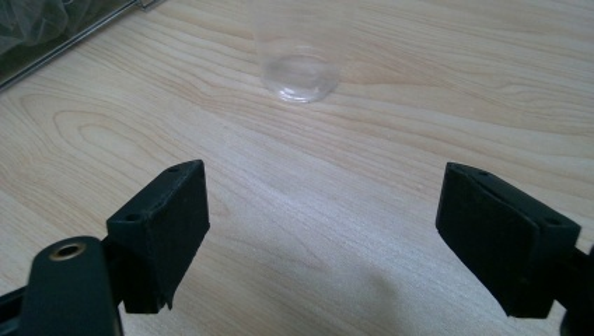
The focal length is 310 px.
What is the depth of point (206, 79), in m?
0.192
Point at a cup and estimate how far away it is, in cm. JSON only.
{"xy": [300, 25], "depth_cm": 14.5}
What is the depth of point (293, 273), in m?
0.125
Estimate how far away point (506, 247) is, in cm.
7.0
